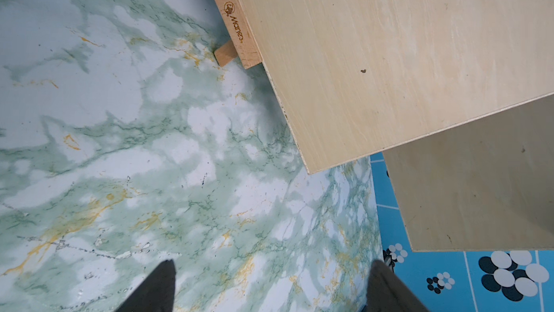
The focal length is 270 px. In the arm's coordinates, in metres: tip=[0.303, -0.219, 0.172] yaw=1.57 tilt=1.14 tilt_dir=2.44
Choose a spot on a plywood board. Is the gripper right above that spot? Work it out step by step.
Plywood board: at (519, 180)
Going straight down, the gripper lands at: (85, 245)
Gap right in the image: about 0.360 m
Gap up in the image: about 0.051 m
Image right, in the arm's axes = (cos(yaw), sin(yaw)) = (cos(1.57), sin(1.57)) = (0.001, 1.000)
Image up, in the arm's axes = (-sin(yaw), cos(yaw)) = (-1.000, 0.001)
Move = gap right * image right + gap up * image up = 0.360 * (0.001, 1.000) + 0.051 * (-1.000, 0.001) = (-0.051, 0.360) m
Goal = tip + move = (0.303, -0.219) + (-0.051, 0.360) = (0.252, 0.141) m
Length of the move = sqrt((-0.051)^2 + 0.360^2) = 0.364 m
Lined up (within 0.02 m)? 0.364 >= 0.02, so no
